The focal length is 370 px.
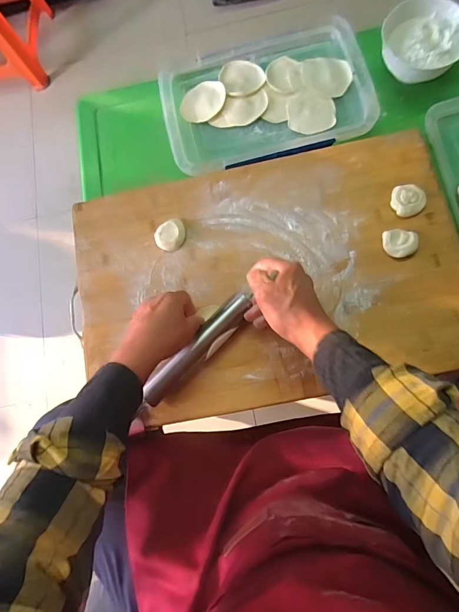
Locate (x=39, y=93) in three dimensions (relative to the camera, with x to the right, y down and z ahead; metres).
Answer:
(-0.662, -0.740, 1.302)

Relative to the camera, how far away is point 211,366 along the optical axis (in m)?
0.552

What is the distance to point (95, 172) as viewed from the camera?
68.2 centimetres

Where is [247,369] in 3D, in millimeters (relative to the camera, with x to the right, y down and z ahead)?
(26, 93, 547)

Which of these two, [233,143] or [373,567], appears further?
[233,143]

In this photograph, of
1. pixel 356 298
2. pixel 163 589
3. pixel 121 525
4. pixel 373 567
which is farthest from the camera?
pixel 356 298

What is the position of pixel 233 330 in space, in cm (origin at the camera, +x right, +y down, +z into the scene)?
(0.6, 3.6, 55.2)

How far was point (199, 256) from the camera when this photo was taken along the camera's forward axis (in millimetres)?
593

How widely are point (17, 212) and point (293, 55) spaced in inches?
40.88

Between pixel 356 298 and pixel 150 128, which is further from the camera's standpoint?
pixel 150 128

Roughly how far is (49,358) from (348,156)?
1013 millimetres

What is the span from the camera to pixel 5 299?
127.8 centimetres

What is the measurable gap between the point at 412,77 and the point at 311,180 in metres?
0.237

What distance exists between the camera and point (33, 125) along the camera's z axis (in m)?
1.281

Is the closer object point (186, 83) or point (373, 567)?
point (373, 567)

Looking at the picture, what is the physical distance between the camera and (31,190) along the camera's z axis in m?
1.272

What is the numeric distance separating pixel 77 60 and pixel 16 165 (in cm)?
44.4

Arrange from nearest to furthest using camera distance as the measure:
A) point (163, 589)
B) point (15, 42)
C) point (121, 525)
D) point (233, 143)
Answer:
point (163, 589) → point (121, 525) → point (233, 143) → point (15, 42)

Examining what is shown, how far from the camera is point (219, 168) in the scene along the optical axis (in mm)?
637

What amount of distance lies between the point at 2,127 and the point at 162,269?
1.092m

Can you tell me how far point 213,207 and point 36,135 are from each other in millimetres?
1012

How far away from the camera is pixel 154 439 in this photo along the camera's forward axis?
0.574m

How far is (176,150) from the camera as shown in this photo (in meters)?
0.652
